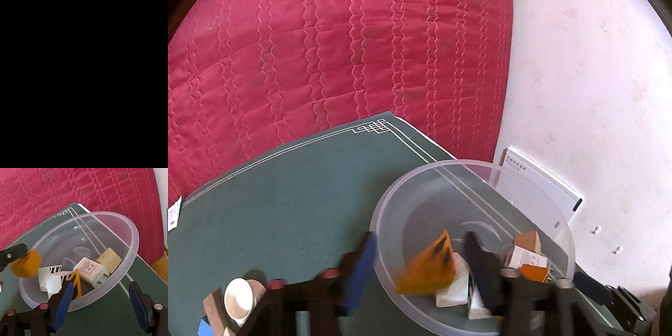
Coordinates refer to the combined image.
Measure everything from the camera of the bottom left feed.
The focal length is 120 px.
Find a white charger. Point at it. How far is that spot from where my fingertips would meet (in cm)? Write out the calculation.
Where the fingertips would meet: pixel (101, 284), depth ≈ 12.9 cm
White charger: pixel (92, 271), depth ≈ 15.0 cm
Ahead = object depth - fingertip depth = 15.0 - 12.9 = 2.1 cm
Right of the fingertips ≈ -1.1 cm
Down from the fingertips ≈ -1.1 cm
Distance = sqrt(ahead^2 + right^2 + down^2) = sqrt(2.1^2 + (-1.1)^2 + (-1.1)^2) = 2.6 cm
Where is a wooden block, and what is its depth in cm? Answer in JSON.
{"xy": [109, 260], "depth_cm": 16.9}
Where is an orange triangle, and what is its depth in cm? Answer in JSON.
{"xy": [78, 283], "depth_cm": 13.3}
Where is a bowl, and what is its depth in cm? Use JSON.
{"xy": [135, 237], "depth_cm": 15.9}
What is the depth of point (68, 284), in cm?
10.5
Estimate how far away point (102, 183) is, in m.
0.51
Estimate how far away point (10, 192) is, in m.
0.38
